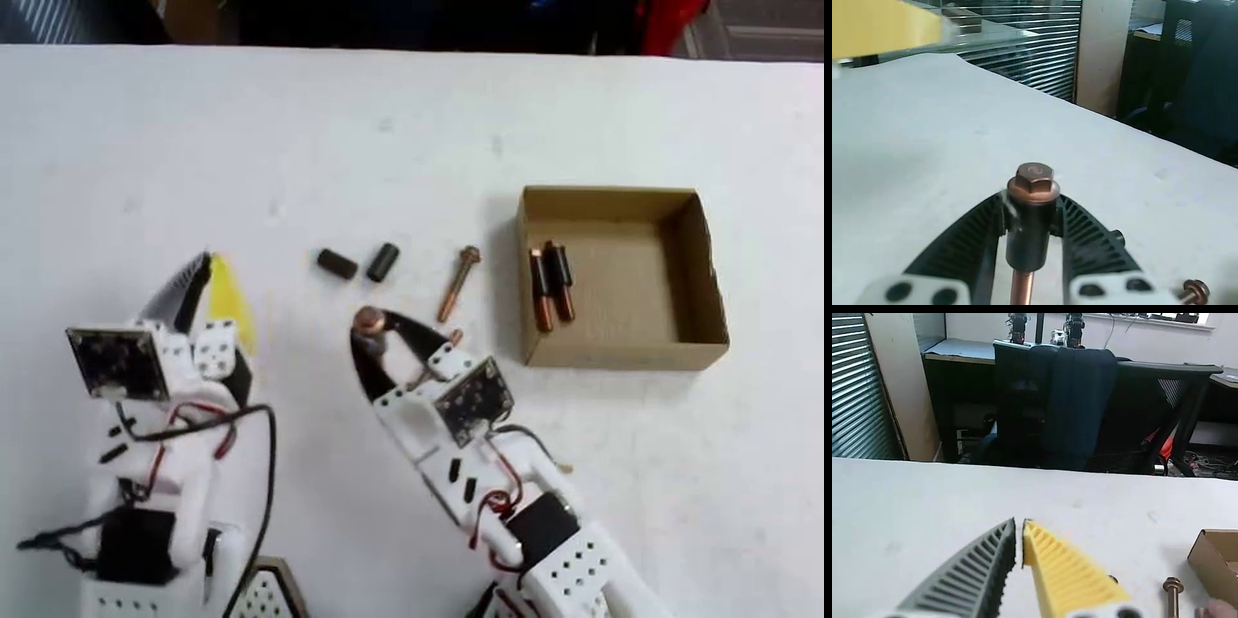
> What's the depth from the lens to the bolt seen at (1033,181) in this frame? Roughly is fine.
11 centimeters.
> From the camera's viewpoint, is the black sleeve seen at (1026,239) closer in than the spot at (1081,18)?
Yes.
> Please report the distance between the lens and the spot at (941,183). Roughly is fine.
31 centimeters.
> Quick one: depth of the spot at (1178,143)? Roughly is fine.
47 centimeters.
